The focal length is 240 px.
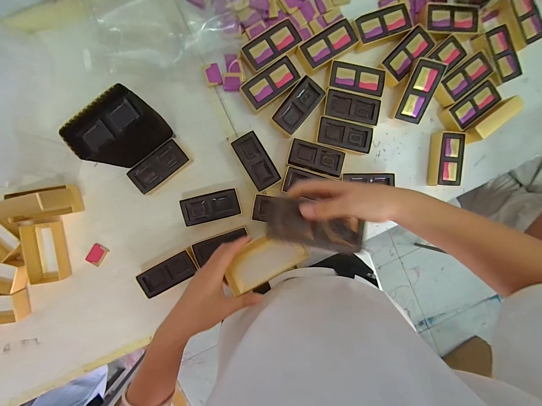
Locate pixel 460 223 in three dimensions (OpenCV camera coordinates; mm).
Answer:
(196, 21, 247)

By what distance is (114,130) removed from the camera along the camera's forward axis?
351 mm

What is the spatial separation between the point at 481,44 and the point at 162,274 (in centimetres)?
82.1

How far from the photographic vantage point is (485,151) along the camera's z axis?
1.759 feet

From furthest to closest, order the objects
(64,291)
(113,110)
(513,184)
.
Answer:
(513,184) > (64,291) > (113,110)

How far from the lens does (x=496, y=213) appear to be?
0.732m

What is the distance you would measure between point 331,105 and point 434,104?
0.821 ft

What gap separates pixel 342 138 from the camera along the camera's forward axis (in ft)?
1.605

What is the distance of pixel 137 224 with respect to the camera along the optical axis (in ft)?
1.597

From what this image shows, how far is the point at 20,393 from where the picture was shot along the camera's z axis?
0.511 meters

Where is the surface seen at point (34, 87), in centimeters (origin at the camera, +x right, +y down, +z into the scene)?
(-43.4, -21.1, 43.6)

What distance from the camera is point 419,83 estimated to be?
0.469m

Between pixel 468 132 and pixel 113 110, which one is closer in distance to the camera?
pixel 113 110

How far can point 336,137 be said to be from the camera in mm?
488

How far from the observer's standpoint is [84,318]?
0.502 metres

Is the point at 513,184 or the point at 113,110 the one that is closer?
the point at 113,110

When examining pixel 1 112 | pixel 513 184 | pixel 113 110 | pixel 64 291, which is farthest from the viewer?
pixel 513 184

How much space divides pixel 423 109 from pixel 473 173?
0.199m

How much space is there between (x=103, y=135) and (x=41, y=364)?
530 mm

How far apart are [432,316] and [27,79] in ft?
5.946

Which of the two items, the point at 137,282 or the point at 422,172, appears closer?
the point at 137,282

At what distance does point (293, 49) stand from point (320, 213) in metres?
0.378

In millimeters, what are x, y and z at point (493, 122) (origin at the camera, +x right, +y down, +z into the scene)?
(447, -163, 479)
